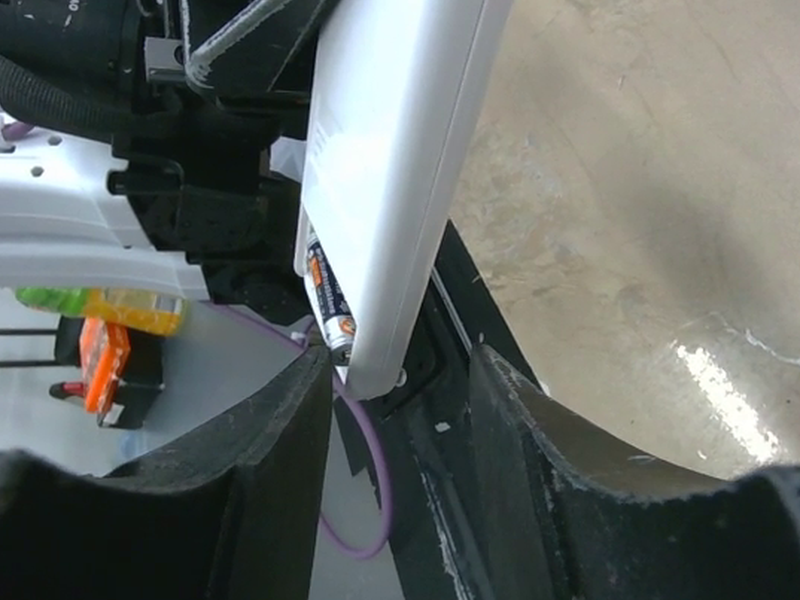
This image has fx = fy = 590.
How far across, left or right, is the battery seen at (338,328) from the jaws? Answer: Best guess: 14 mm to the left.
